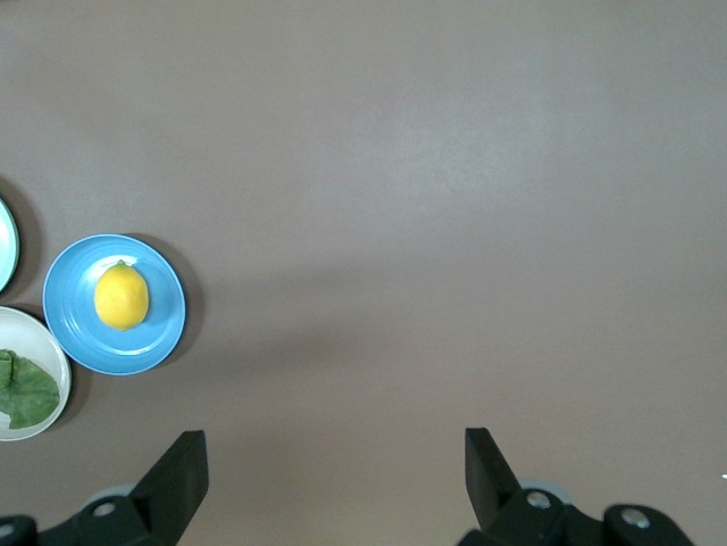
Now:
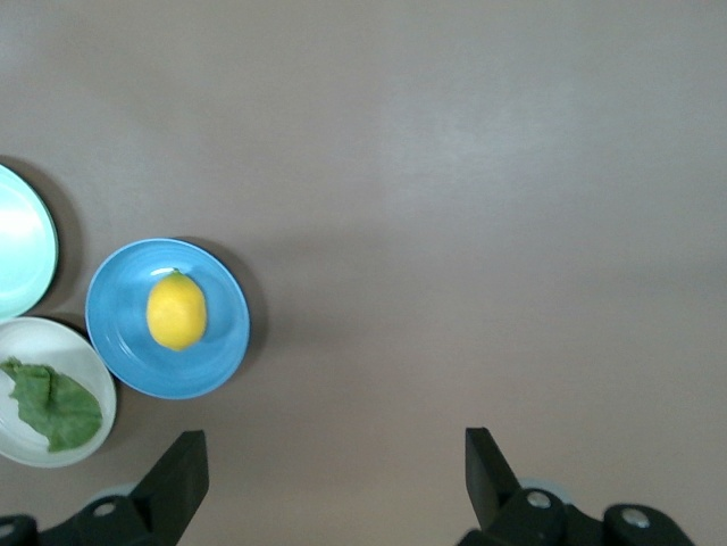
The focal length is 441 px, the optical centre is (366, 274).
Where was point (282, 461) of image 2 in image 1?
[219, 431]
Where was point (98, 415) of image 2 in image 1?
[55, 394]
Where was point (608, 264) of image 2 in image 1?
[492, 249]
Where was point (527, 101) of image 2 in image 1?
[415, 113]
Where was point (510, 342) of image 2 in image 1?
[413, 320]
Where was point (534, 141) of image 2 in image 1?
[423, 146]
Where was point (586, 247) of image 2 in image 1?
[473, 235]
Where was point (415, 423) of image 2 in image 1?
[334, 394]
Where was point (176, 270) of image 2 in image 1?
[122, 261]
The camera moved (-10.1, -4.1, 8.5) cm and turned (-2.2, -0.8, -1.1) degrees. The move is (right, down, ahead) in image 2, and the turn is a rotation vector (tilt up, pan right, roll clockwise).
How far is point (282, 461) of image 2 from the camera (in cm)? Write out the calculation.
Same point in image 1: (219, 431)
Lens distortion: small
Without the rotation = (219, 431) rotated by (2.2, 0.8, 1.1) degrees = (225, 409)
Disparity in x = 225 - 282 = -57 px
Pixels from centre = 225 - 366 = -141 px
Depth = (focal length * move right - pixels from centre * move ahead) / disparity = (441 * (-10.1) - (-141) * 8.5) / (-57) = (-4454.1 - (-1198.5)) / (-57) = -3255.6 / (-57) = 57.1 cm
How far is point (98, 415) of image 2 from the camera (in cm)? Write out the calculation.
Same point in image 1: (55, 394)
Lens distortion: small
Without the rotation = (55, 394) rotated by (2.2, 0.8, 1.1) degrees = (65, 369)
Disparity in y = 369 - 415 = -46 px
Pixels from centre = 369 - 274 = 95 px
Depth = (focal length * move down - pixels from centre * move ahead) / disparity = (441 * (-4.1) - 95 * 8.5) / (-46) = (-1808.1 - 807.5) / (-46) = -2615.6 / (-46) = 56.9 cm
